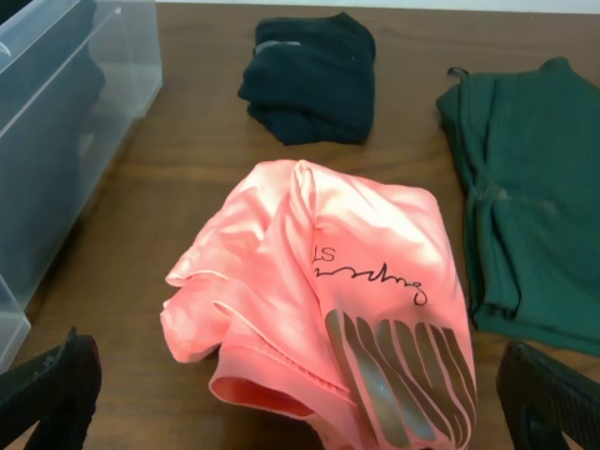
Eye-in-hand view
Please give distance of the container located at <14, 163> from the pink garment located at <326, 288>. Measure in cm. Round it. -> 17
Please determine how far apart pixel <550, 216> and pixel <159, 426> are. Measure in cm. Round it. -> 27
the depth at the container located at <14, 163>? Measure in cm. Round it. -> 20
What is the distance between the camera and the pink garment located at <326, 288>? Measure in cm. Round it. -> 17
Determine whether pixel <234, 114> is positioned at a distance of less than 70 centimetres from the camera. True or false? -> true
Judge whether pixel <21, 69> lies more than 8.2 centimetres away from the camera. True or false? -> true
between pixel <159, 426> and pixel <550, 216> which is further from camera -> pixel <550, 216>
